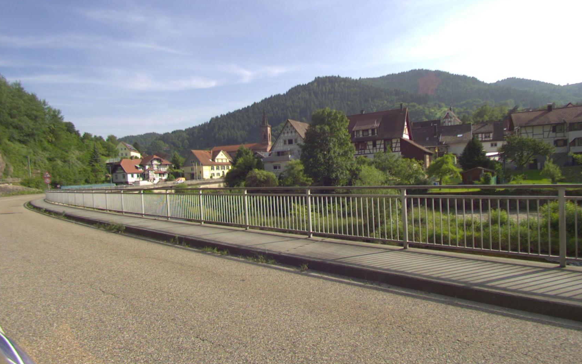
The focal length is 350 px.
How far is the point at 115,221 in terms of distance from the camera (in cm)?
1436

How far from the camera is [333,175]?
46.8 m

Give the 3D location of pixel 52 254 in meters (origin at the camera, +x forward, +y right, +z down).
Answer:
(8.43, -5.83, 1.72)

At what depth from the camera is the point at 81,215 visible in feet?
60.2

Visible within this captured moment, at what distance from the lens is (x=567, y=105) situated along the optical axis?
67210mm

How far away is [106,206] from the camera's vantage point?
18166 millimetres

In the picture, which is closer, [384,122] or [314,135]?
[314,135]

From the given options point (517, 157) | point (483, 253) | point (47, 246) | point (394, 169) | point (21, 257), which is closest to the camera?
point (21, 257)

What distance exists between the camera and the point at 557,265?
83.9 feet

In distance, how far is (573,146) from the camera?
58.8 metres

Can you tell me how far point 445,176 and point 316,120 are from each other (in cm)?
1879

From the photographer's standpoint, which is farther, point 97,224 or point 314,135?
point 314,135

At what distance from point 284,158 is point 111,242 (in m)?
61.0

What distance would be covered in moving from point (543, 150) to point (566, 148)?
45.1ft

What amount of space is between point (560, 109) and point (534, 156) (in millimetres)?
17908

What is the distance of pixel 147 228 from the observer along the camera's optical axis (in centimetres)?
1187

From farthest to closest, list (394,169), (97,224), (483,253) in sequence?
(394,169) > (483,253) > (97,224)

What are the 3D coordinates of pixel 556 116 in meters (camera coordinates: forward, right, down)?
(61.20, 46.99, -11.28)

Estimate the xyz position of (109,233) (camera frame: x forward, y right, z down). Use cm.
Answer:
(1247, -657, 180)

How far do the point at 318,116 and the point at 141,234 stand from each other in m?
41.1

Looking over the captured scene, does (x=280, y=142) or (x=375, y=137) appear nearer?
(x=375, y=137)

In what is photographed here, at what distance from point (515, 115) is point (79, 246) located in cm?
7514

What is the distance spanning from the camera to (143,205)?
48.5ft
